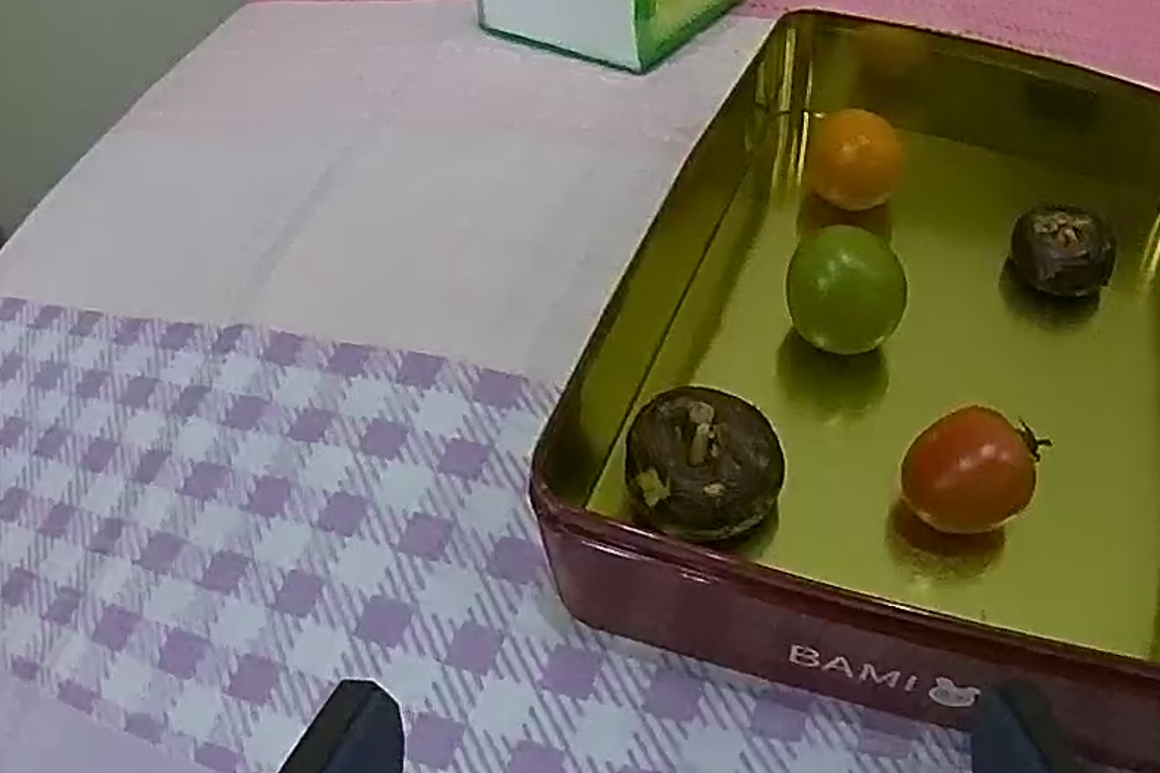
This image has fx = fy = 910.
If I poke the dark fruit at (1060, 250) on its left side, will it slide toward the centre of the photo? no
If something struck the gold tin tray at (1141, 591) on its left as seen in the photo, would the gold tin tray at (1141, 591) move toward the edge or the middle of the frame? the edge
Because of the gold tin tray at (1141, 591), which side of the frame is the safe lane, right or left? left
